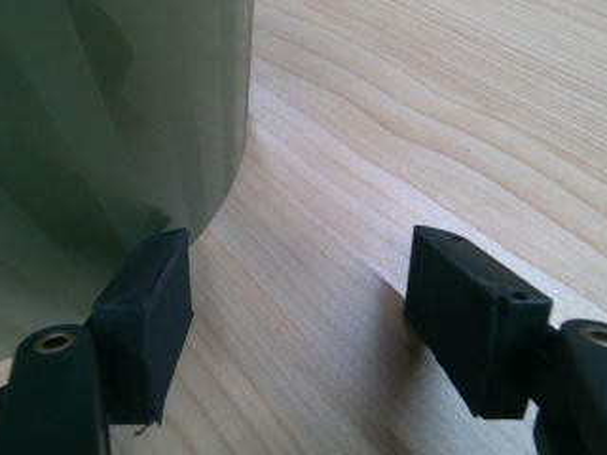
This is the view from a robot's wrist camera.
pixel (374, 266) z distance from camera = 116 mm
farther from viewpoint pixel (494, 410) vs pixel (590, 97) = pixel (590, 97)
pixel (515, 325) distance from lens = 67 mm
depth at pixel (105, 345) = 60 mm
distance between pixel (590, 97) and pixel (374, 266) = 109 mm
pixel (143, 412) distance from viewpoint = 62 mm
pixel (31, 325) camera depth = 78 mm
